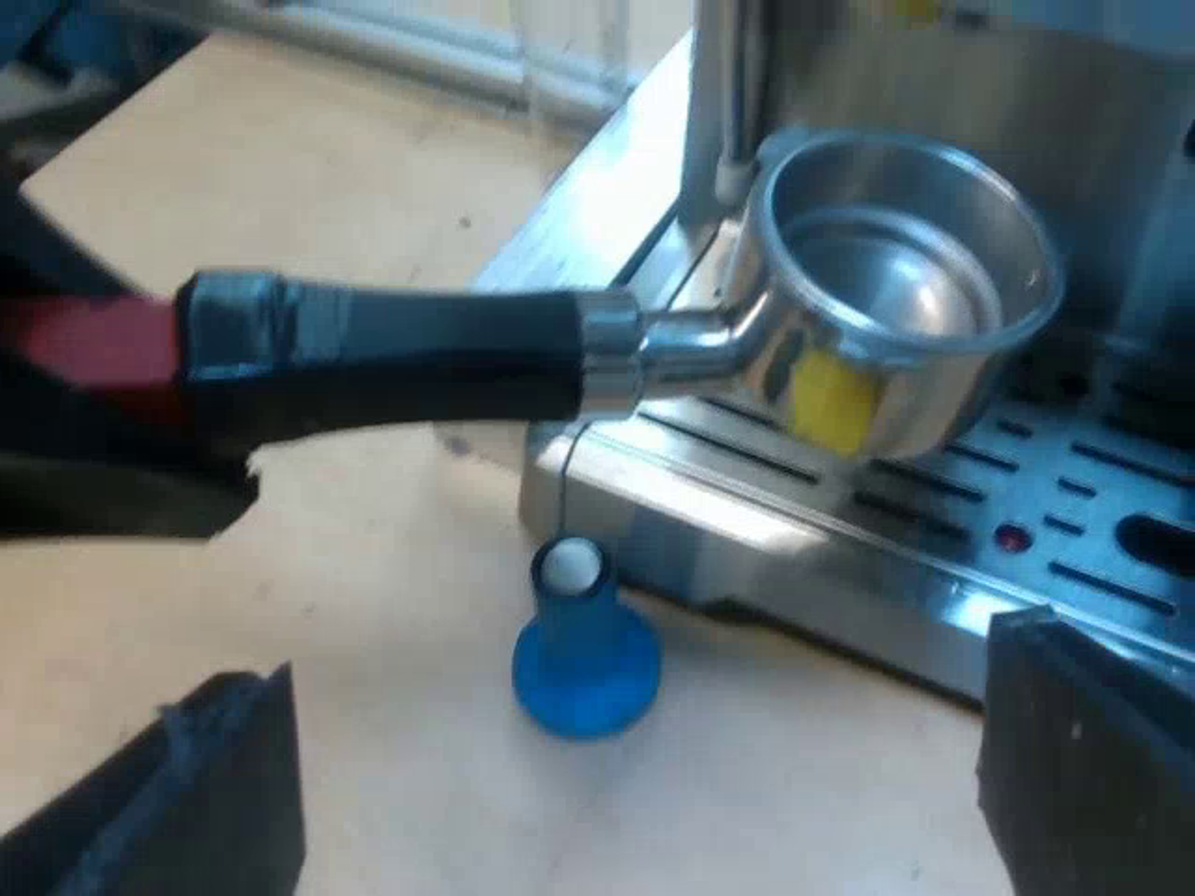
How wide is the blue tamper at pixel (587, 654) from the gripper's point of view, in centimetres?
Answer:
around 4.6 cm
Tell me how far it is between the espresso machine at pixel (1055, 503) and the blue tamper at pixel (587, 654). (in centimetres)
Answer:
around 15.2 cm
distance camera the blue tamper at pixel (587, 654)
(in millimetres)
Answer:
around 356 mm
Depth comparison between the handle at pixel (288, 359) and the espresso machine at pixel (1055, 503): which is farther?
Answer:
the espresso machine
